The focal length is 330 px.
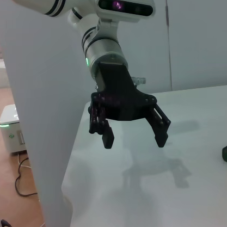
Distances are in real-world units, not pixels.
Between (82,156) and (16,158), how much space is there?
1.73 meters

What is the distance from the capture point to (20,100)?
2.713ft

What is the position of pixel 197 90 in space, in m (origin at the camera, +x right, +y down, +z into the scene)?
(0.203, -0.057, 0.785)

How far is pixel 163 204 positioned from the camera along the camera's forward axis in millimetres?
413

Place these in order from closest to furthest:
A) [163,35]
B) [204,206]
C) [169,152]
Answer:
[204,206] < [169,152] < [163,35]

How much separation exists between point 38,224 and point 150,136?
1.17 metres

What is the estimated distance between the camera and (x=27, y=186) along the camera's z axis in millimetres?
1867

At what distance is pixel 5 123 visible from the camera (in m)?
2.15

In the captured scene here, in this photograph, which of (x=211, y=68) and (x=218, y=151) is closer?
(x=218, y=151)

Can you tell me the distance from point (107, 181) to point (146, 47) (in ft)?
1.32

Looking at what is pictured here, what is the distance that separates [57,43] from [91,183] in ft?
1.32

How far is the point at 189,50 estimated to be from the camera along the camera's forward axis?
30.65 inches

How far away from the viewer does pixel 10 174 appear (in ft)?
6.55

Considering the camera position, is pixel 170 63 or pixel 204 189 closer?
pixel 204 189

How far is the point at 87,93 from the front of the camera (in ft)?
2.68

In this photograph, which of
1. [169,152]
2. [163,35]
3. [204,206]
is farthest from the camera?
[163,35]

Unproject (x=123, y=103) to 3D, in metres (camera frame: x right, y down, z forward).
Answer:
(0.012, -0.012, 0.395)

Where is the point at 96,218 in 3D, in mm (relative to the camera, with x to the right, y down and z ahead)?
(-20, 126, 404)

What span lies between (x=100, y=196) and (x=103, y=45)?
0.21 metres

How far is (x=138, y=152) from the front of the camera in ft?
1.77

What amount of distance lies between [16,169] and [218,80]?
1.55 meters

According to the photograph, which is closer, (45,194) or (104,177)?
(104,177)

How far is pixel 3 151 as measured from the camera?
7.474 feet
